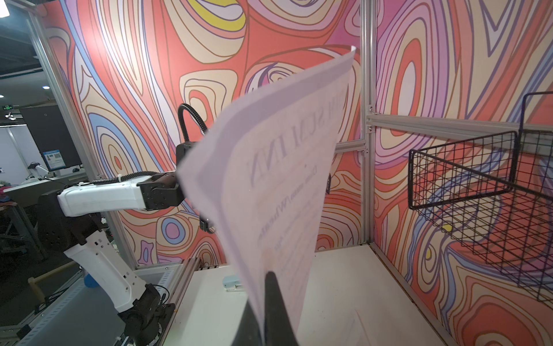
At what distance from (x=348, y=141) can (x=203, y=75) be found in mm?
562

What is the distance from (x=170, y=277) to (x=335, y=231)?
0.698 m

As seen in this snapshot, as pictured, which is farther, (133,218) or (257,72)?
(133,218)

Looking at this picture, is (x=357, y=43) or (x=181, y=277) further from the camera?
(x=181, y=277)

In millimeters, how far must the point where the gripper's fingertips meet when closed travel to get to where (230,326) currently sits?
599

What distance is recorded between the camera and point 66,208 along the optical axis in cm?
40.1

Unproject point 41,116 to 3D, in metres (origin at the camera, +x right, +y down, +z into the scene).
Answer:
(-0.858, -0.202, 0.735)

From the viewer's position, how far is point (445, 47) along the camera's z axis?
0.405 meters

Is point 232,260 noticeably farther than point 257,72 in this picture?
No

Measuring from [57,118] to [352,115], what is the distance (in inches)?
44.47

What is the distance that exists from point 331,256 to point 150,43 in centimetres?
94.0

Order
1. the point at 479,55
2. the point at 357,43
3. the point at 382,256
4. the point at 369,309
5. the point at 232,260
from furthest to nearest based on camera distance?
the point at 382,256 → the point at 357,43 → the point at 369,309 → the point at 479,55 → the point at 232,260

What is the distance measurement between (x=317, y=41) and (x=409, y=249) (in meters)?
0.688

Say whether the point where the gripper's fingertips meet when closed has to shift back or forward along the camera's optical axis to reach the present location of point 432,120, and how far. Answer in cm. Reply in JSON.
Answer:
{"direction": "forward", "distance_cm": 33.7}

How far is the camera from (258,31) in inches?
24.63

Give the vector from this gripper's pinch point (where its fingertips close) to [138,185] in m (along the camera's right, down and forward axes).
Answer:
(-0.265, -0.026, 0.301)

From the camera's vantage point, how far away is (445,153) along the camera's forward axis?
17.27 inches

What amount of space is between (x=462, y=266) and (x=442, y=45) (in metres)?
0.454

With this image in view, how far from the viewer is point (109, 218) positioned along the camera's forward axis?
77.5cm

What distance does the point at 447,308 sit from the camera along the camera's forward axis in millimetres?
486

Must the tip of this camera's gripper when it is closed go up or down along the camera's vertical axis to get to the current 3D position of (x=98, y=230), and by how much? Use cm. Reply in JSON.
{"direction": "down", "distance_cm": 7.9}

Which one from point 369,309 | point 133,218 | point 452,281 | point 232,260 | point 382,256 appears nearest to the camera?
point 232,260

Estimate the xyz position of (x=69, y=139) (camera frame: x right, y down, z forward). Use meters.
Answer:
(-0.800, -0.125, 0.782)

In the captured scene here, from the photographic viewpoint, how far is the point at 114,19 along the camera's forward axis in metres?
0.606

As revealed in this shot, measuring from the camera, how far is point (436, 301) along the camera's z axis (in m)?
0.516

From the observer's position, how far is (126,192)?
0.399 meters

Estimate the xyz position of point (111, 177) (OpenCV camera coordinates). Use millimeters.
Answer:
(-606, 16, 754)
